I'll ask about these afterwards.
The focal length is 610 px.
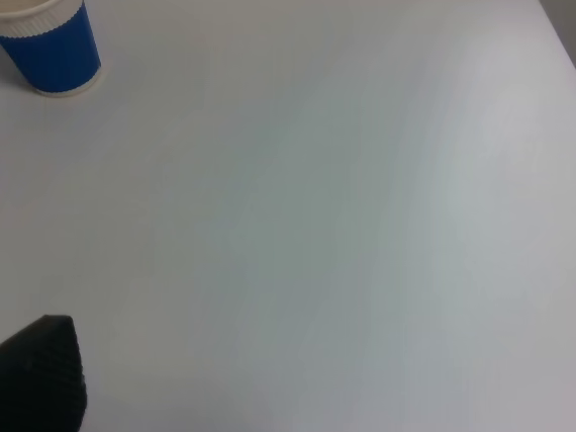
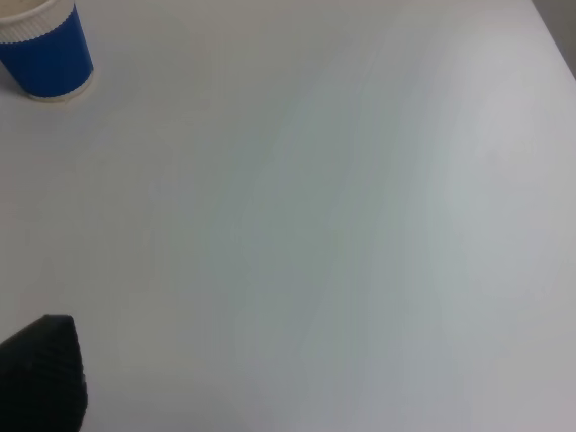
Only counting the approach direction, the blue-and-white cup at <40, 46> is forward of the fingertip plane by 34 centimetres.
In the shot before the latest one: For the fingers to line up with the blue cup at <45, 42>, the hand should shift 20 centimetres left.
